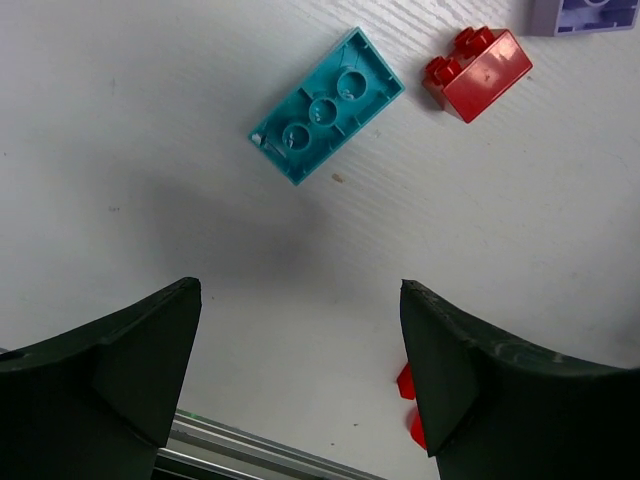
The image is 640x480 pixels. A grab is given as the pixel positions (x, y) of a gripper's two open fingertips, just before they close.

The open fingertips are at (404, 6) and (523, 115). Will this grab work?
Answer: Yes

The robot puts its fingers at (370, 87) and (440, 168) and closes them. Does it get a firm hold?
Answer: No

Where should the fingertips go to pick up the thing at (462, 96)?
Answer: [[430, 27], [491, 108]]

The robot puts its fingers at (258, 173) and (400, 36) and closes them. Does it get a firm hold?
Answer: Yes

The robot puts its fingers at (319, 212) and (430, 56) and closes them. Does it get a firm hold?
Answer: No

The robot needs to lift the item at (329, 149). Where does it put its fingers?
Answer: [[280, 60], [358, 149]]

